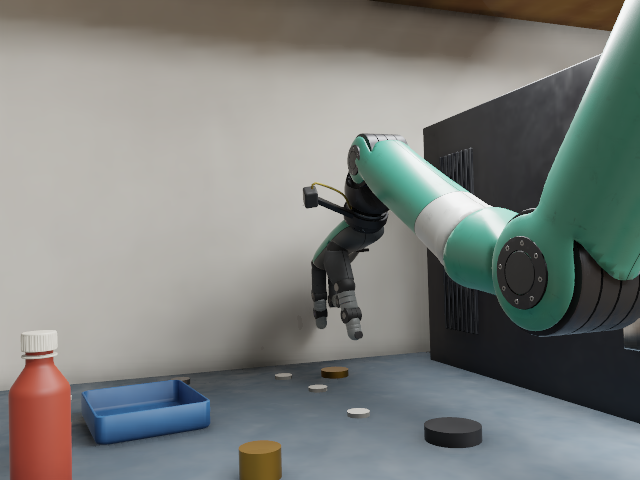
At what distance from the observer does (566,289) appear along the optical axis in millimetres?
440

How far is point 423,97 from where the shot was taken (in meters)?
1.127

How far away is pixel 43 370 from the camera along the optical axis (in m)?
0.457

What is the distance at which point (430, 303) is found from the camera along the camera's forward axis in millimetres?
1018

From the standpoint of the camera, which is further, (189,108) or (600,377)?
(189,108)

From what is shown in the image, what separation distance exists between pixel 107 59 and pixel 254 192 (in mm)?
311

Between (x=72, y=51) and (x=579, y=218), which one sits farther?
(x=72, y=51)

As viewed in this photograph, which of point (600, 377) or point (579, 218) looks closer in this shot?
point (579, 218)

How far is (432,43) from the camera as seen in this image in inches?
44.79

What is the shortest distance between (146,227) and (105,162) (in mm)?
119

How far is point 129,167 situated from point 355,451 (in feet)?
1.964

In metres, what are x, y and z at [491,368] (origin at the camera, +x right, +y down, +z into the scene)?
(0.247, 0.185, 0.859)

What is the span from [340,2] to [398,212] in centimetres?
55.0

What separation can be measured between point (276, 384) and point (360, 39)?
0.632 metres

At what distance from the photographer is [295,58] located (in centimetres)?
104.4

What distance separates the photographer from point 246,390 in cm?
82.9

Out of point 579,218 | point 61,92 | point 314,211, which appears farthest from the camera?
point 314,211

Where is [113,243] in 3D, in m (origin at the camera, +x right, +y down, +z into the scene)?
(-0.323, 0.005, 0.932)

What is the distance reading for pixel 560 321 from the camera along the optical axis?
1.491 ft

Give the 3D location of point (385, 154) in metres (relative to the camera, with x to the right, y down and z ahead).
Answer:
(0.082, -0.107, 0.747)

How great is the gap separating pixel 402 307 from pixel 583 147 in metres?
0.704

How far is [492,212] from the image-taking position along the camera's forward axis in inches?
22.36

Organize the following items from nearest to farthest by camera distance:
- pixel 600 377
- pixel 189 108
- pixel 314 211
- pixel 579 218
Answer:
pixel 579 218
pixel 600 377
pixel 189 108
pixel 314 211
